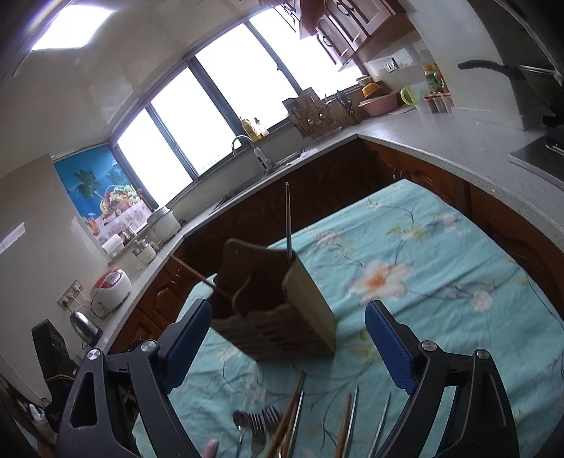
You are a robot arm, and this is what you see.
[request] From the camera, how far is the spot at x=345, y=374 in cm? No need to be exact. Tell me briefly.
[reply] That's 23 cm.
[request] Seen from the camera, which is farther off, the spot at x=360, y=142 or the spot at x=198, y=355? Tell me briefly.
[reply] It would be the spot at x=360, y=142.
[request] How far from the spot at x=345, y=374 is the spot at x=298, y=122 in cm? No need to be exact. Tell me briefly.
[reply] Straight line: 158 cm.
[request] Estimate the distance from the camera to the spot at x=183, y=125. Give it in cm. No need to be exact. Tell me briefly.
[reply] Estimated at 176 cm.
